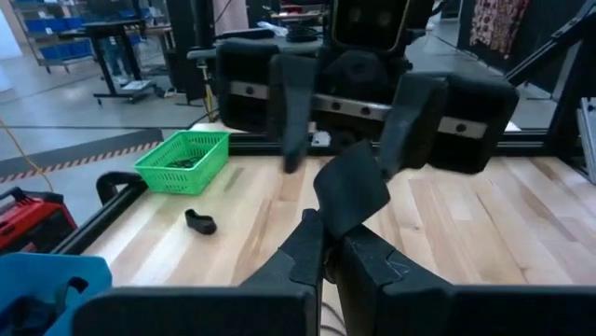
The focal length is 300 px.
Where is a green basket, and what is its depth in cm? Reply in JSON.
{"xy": [189, 145], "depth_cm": 60.7}
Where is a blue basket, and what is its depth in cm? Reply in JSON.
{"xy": [35, 273], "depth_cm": 30.7}
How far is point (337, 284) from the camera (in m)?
0.091
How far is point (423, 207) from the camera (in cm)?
43.5
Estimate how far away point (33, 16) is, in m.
4.250
